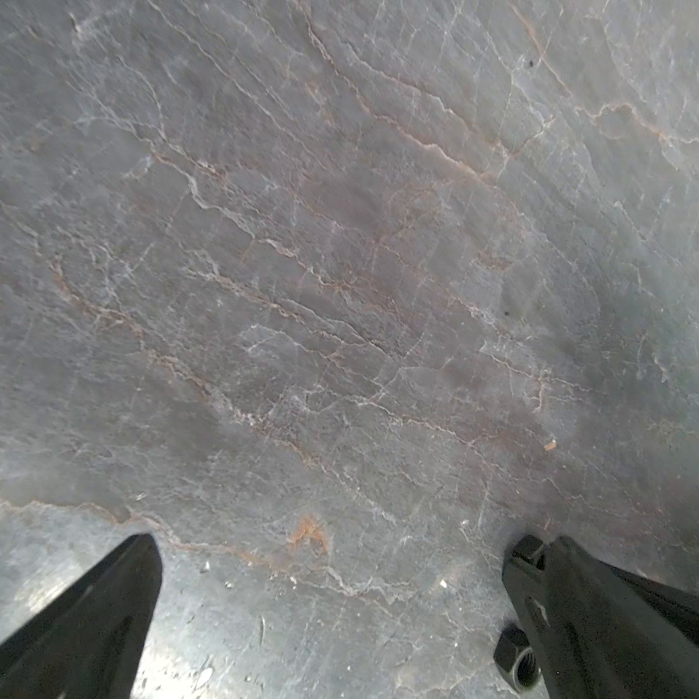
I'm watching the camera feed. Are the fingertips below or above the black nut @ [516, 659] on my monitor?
Above.
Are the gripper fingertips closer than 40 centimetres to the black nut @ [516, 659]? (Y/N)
Y.
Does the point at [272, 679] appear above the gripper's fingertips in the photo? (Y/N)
N.
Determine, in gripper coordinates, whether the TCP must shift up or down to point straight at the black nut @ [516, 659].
Down.
